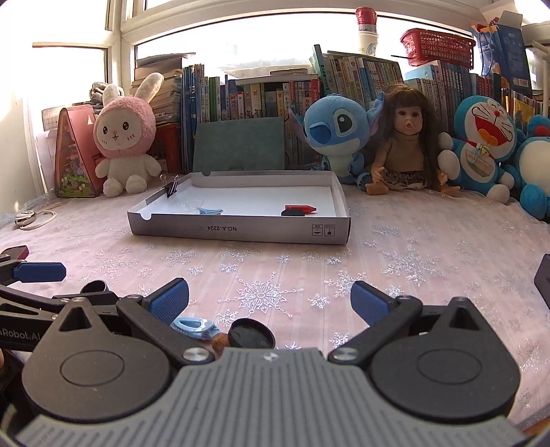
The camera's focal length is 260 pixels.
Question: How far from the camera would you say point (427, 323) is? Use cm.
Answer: 7.6 cm

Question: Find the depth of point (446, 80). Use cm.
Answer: 47.6 cm

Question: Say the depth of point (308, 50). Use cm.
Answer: 69.4 cm

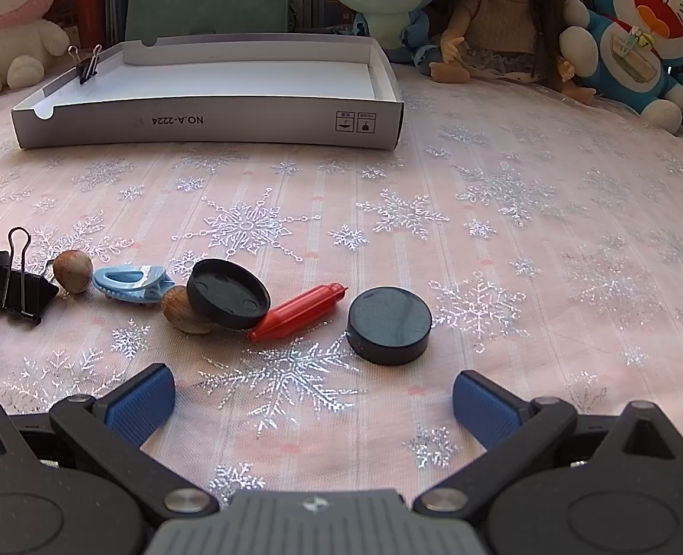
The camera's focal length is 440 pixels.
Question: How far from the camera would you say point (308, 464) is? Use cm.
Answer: 13.3 cm

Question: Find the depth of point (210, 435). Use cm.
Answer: 13.6 cm

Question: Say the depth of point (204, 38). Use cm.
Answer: 42.7 cm

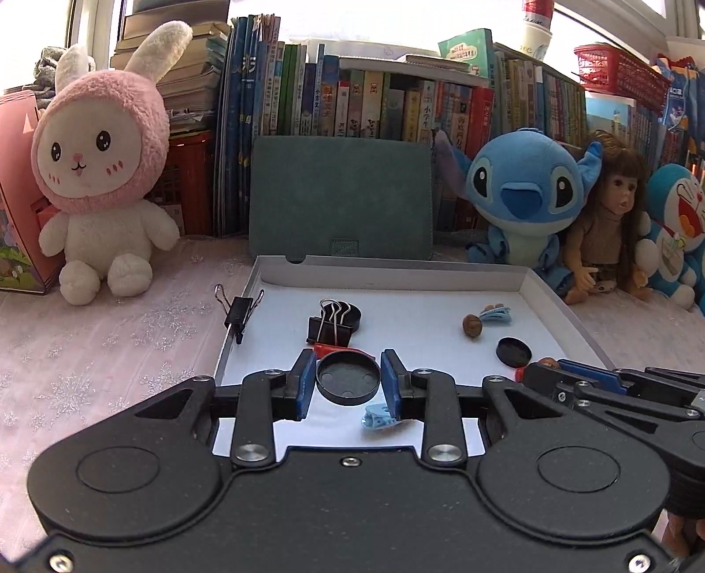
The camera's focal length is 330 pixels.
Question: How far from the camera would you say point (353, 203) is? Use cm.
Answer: 37.1 cm

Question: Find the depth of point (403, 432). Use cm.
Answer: 19.3 cm

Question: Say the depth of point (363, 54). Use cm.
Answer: 50.2 cm

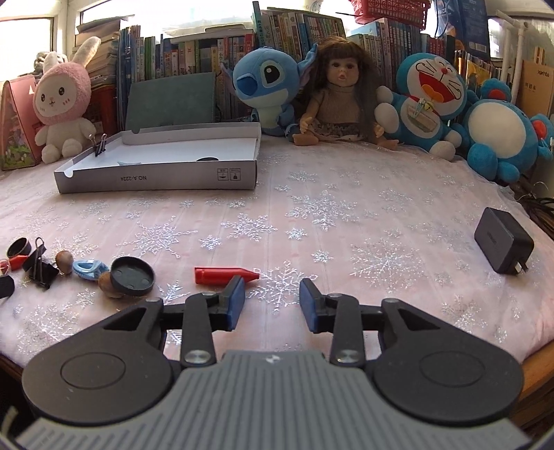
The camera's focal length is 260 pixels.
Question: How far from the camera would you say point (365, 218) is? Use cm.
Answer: 25.3 cm

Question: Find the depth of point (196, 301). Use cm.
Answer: 8.8 cm

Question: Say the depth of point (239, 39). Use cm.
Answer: 49.9 cm

